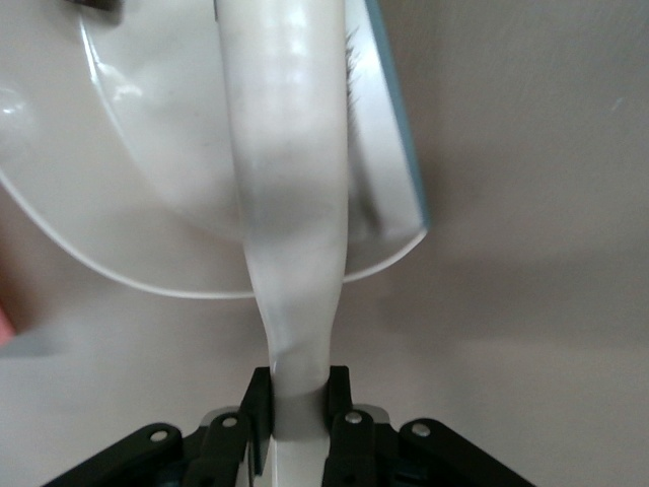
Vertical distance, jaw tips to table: 5.7 cm
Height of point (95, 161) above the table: 3.3 cm
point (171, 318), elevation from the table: 0.0 cm
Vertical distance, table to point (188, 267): 3.8 cm
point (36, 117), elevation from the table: 4.5 cm
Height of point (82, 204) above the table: 4.9 cm
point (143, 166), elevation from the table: 1.7 cm
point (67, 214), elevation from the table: 5.8 cm
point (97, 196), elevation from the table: 4.1 cm
